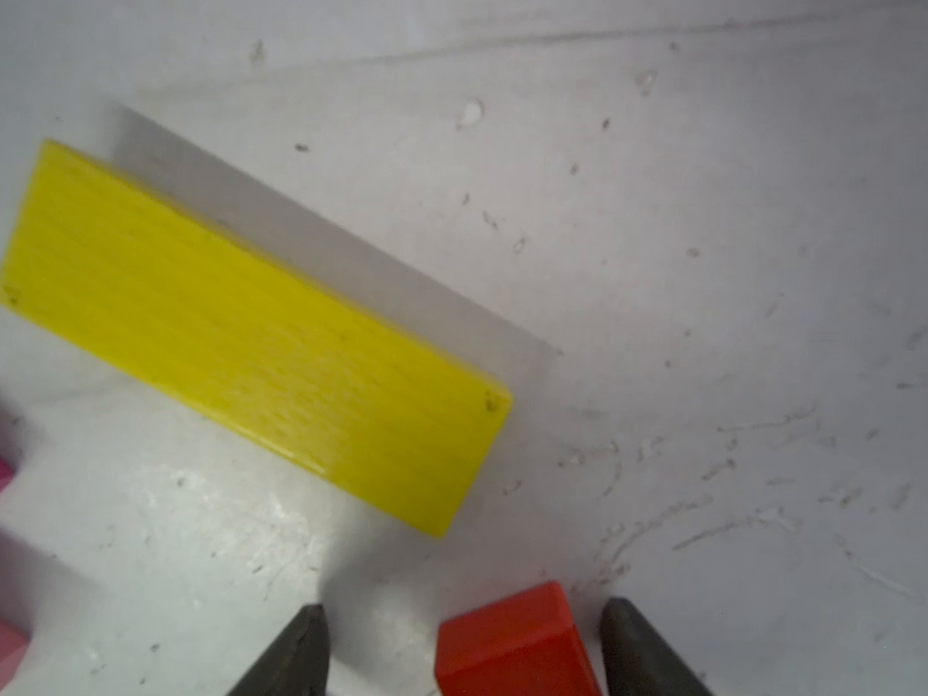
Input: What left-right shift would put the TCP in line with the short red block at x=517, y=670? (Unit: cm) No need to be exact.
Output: 1 cm right
